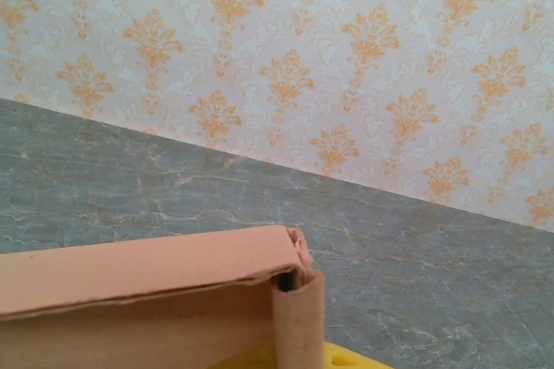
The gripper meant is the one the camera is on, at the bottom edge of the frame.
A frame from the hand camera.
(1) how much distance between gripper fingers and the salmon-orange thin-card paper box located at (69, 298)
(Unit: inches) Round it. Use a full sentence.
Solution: The distance from the fingertips to the salmon-orange thin-card paper box located at (69, 298) is 2 in.
